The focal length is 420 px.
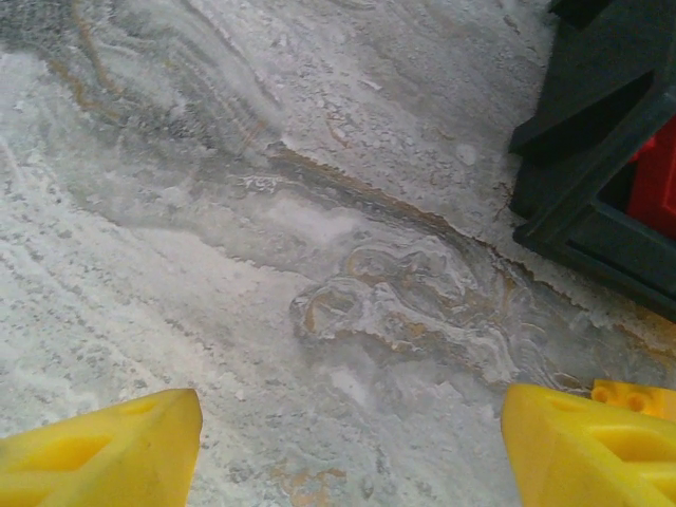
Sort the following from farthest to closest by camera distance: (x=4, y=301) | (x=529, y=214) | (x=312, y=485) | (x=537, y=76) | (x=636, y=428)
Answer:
(x=537, y=76)
(x=529, y=214)
(x=312, y=485)
(x=4, y=301)
(x=636, y=428)

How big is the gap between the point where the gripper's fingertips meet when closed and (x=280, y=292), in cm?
7.0

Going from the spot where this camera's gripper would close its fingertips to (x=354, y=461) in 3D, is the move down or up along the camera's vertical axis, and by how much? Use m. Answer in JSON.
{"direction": "down", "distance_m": 0.042}

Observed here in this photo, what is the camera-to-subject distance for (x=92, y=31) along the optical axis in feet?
0.49

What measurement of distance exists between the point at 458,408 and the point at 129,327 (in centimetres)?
13.0

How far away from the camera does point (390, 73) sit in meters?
0.19

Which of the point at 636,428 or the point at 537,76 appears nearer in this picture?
the point at 636,428

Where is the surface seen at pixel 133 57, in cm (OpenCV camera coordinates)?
(-7.7, -7.3, 15.1)

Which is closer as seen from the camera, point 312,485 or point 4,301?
point 4,301

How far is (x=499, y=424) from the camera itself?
0.574ft

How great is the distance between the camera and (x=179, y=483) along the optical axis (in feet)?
0.27

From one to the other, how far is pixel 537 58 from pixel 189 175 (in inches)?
7.35

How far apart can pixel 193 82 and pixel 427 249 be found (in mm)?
114

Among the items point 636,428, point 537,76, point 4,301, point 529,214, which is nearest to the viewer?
point 636,428

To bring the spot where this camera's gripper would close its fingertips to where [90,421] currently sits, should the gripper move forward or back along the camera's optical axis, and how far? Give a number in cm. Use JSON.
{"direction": "back", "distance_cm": 1.9}

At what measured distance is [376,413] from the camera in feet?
0.52

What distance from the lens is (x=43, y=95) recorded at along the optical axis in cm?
14.0

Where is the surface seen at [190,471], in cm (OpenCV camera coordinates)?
(-3.3, 4.7, 8.9)

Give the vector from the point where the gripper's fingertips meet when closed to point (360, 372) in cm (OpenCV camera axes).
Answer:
(0.5, 1.1, 6.7)

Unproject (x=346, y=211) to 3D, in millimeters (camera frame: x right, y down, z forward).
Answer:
(2, -17, 169)

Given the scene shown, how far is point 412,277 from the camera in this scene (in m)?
0.17

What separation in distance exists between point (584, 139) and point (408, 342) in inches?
4.27

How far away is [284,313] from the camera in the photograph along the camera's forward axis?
15.4 cm

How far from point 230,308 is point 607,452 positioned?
0.12 metres

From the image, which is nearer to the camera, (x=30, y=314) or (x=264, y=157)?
(x=30, y=314)

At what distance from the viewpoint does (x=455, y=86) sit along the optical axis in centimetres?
19.6

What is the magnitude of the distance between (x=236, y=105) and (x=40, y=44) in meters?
0.07
